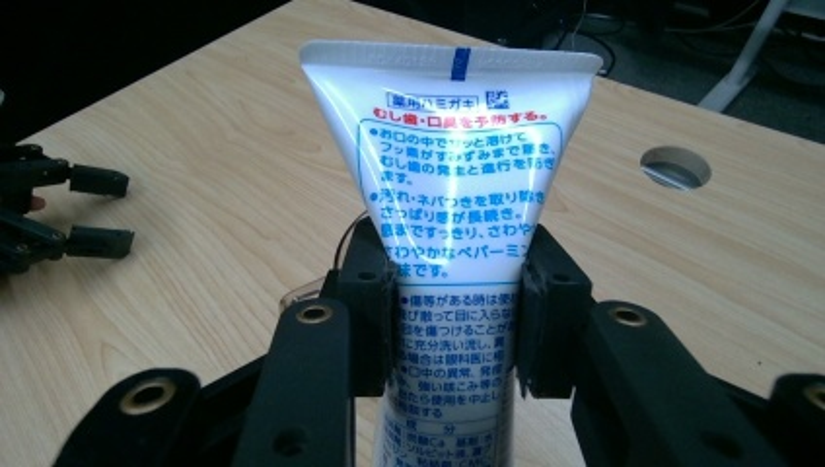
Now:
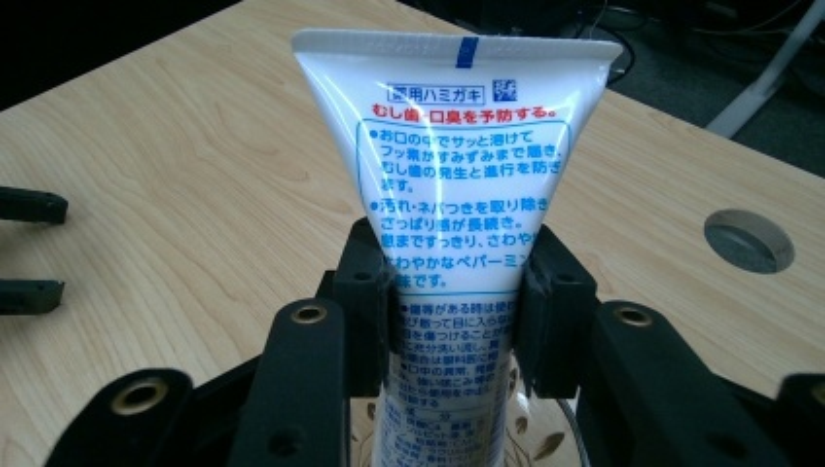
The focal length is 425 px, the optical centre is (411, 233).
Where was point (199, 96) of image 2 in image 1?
[224, 96]
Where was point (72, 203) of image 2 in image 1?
[131, 180]
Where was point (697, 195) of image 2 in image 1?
[635, 138]
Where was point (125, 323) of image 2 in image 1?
[183, 262]
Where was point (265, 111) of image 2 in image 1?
[281, 103]
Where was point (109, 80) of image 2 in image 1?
[148, 90]
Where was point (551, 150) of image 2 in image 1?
moved
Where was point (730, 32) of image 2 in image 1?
[703, 29]
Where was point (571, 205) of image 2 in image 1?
hidden
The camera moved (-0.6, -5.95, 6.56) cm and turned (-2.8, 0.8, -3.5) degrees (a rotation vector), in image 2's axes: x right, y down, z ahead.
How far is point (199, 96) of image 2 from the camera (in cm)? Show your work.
Same point in image 1: (224, 96)
Lens distortion: small
With the camera's turn undone = (224, 96) rotated by (2.8, -0.8, 3.5) degrees = (223, 60)
Shift in y = 60 - 96 = -36 px
Pixels from centre = 60 - 233 = -173 px
Depth = (focal length * move down - pixels from centre * move ahead) / shift = (425 * (-5.95) - (-173) * 6.56) / (-36) = (-2528.75 - (-1134.88)) / (-36) = -1393.87 / (-36) = 38.7 cm
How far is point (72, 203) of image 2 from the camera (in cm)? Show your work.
Same point in image 1: (131, 180)
Lens distortion: small
With the camera's turn undone = (131, 180) rotated by (2.8, -0.8, 3.5) degrees = (124, 141)
Shift in y = 141 - 203 = -62 px
Pixels from centre = 141 - 233 = -92 px
Depth = (focal length * move down - pixels from centre * move ahead) / shift = (425 * (-5.95) - (-92) * 6.56) / (-62) = (-2528.75 - (-603.52)) / (-62) = -1925.23 / (-62) = 31.1 cm
